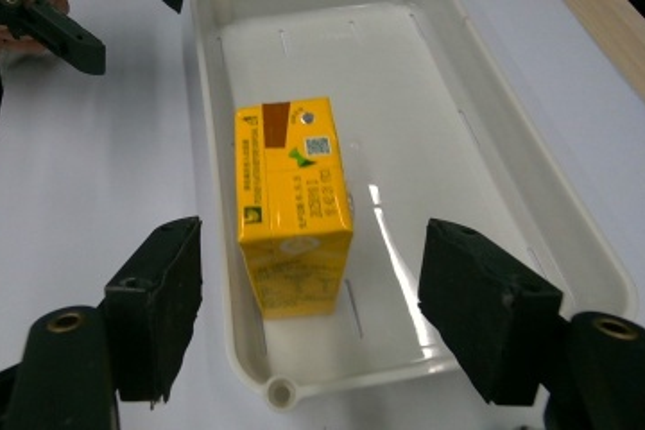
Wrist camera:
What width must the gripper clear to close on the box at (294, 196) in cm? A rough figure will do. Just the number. 4
